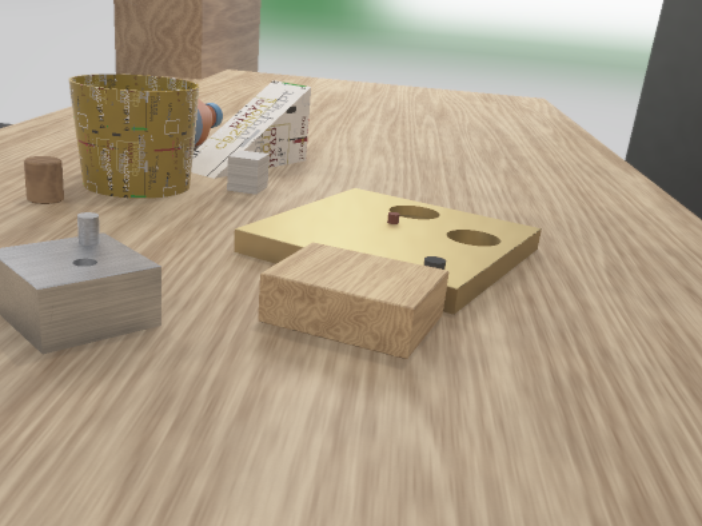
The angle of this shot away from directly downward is 71°.
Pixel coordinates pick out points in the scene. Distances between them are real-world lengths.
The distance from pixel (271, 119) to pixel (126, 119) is 8.4in.
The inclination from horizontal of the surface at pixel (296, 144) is 90°.
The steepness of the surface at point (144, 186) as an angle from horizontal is 85°.
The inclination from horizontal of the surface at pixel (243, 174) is 90°.
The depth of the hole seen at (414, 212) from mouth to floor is 0.3in.
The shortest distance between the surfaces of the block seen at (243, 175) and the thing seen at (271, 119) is 1.1in.
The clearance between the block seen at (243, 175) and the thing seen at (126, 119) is 1.3in.
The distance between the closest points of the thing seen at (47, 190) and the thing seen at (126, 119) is 1.1in.
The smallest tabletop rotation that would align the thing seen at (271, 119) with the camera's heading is 33°.
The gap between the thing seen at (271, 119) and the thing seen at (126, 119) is 1.1in.
